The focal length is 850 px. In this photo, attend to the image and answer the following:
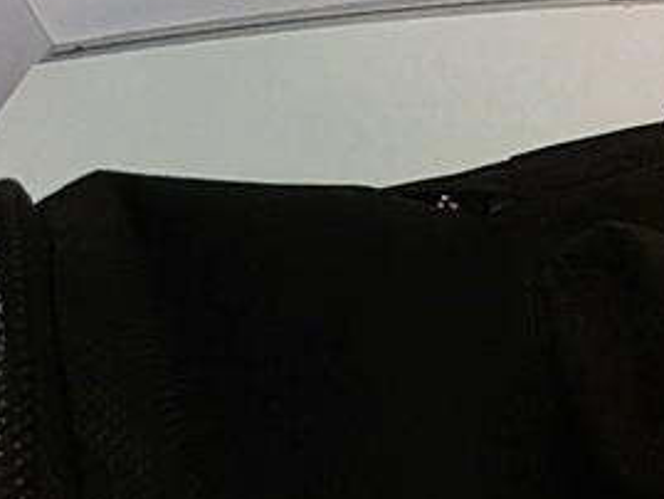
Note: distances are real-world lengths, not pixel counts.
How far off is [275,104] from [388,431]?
32.5cm

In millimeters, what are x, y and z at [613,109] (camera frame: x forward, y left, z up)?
(422, -146, 72)

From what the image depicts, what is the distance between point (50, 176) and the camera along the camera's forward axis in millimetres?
553

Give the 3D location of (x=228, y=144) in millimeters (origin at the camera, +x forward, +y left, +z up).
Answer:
(510, 63, 64)

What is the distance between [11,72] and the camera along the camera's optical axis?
685 millimetres

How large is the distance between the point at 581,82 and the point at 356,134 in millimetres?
128

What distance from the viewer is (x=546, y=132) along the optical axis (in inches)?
16.79

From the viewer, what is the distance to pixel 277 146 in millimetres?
492

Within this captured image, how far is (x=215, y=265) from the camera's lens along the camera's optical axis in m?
0.227

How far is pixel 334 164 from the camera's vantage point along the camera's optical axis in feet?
1.523

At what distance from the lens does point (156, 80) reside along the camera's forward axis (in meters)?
0.588

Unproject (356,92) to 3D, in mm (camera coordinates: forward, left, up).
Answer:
(500, -15, 93)

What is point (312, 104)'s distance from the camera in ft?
1.665

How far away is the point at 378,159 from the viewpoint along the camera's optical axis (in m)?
0.457

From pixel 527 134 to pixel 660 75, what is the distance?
0.082m
